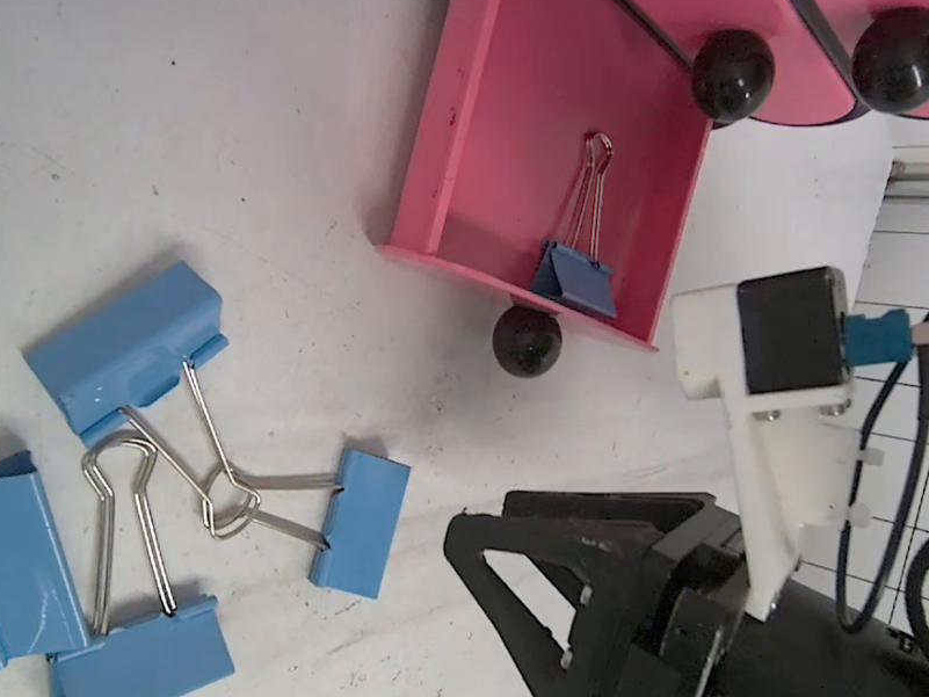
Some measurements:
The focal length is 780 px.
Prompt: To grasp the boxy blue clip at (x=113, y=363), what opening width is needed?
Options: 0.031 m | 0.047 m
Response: 0.031 m

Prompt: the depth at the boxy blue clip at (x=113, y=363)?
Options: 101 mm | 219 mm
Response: 219 mm

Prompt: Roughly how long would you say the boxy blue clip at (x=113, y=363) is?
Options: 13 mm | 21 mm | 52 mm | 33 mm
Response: 52 mm

